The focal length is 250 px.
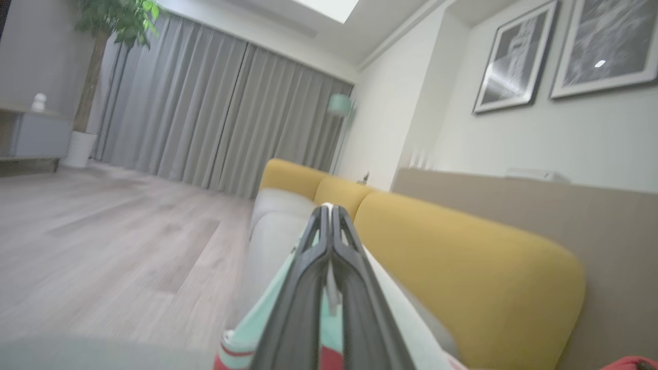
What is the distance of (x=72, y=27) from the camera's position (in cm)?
211.3

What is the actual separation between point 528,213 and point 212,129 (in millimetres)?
3408

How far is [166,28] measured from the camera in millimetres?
2959

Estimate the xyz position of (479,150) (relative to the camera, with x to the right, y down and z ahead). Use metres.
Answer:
(0.948, -0.280, 1.552)

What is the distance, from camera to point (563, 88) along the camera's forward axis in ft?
3.708

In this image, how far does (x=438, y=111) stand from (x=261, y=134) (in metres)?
2.347

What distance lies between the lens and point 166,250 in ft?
4.536

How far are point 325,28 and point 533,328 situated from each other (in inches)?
132.97

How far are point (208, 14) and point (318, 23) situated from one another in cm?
137.7

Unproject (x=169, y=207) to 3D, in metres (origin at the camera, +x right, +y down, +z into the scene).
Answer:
(-1.363, 0.102, 2.123)

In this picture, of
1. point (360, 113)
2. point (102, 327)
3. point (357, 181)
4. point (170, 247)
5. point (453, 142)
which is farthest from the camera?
point (360, 113)

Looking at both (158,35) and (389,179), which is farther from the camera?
(158,35)

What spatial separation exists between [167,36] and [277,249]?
3.457 meters

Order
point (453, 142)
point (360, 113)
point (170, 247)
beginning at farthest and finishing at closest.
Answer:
point (360, 113) > point (453, 142) > point (170, 247)

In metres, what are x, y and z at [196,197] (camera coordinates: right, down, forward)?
(-1.456, 0.018, 2.750)

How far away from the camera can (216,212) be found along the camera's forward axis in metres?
2.382

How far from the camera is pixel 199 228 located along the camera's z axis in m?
1.855

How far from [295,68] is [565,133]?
10.358ft

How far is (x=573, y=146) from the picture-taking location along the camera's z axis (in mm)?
1058

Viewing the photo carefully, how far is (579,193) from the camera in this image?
2.593 feet

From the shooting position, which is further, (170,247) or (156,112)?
(156,112)

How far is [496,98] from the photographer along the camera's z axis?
148.6cm

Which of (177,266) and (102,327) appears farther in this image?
(177,266)
